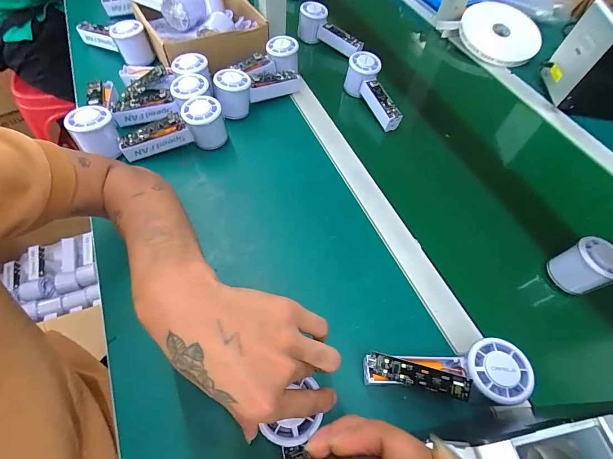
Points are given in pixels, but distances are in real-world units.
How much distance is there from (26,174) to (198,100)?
265 millimetres

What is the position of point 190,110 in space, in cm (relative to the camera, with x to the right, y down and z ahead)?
(-16.7, -17.1, 45.5)

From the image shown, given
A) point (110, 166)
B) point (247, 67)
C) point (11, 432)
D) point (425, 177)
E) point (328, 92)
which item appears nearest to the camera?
point (11, 432)

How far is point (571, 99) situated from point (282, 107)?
0.55 metres

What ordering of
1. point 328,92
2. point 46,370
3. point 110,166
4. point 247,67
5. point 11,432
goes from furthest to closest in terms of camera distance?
point 328,92 > point 247,67 > point 110,166 > point 46,370 > point 11,432

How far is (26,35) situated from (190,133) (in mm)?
778

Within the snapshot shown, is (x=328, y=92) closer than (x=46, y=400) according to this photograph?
No

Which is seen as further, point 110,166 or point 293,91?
point 293,91

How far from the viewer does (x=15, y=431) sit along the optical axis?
0.26 metres

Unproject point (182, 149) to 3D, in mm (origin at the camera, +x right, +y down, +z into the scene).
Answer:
(-190, -122, 483)

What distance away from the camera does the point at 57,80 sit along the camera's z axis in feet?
3.10

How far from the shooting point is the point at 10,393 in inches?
10.10

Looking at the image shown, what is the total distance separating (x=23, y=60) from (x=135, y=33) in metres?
0.64

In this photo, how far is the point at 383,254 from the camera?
41.0 cm

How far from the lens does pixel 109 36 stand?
1.868 ft

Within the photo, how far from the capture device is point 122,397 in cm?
31.9

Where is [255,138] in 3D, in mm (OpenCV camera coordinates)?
(-84, -148, 513)

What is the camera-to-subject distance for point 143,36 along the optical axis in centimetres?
57.4

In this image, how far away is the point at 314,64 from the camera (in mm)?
728

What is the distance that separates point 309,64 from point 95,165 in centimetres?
57.2

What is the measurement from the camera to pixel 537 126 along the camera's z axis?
0.67 metres

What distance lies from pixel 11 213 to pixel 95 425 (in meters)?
0.24
